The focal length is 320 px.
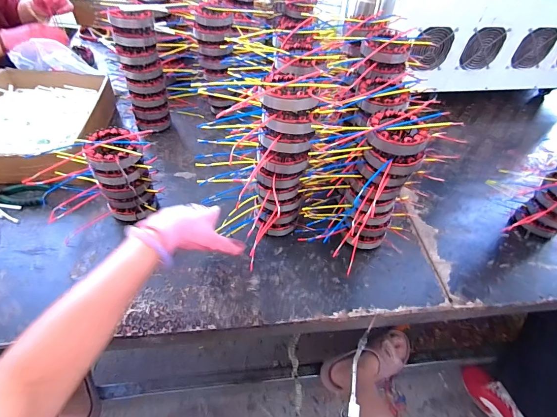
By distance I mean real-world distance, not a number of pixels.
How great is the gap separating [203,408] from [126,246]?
2.401 feet

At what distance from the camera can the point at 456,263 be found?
0.61m

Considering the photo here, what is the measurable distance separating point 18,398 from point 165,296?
0.840 ft

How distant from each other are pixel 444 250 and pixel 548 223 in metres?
0.23

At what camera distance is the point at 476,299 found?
562 mm

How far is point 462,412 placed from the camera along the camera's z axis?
91.9cm

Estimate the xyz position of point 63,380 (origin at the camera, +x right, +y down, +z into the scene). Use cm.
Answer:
(-20.7, 16.7, 31.3)

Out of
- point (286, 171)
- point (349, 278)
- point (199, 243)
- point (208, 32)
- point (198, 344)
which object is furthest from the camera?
point (198, 344)

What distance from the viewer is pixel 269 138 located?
47.9 centimetres

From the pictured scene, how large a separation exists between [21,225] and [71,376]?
409mm

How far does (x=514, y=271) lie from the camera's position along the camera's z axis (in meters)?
0.60

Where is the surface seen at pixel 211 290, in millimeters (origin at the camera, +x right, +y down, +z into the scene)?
(-114, 139, 545)

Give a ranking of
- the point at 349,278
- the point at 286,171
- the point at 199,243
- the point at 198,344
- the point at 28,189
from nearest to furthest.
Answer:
the point at 199,243
the point at 286,171
the point at 349,278
the point at 28,189
the point at 198,344

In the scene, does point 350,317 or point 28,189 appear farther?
point 28,189

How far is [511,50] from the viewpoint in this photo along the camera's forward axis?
0.89 meters

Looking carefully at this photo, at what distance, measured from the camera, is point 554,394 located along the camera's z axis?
0.74 meters

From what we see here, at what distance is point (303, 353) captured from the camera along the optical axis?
101.5 centimetres

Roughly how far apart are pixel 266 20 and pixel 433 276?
2.518 ft

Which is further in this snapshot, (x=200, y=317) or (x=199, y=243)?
(x=200, y=317)

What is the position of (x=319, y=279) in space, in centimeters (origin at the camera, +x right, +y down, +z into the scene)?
(7.3, 12.6, 57.0)

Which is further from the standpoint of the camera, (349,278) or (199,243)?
(349,278)

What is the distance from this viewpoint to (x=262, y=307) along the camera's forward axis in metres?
0.53

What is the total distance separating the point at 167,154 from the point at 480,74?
0.90 meters
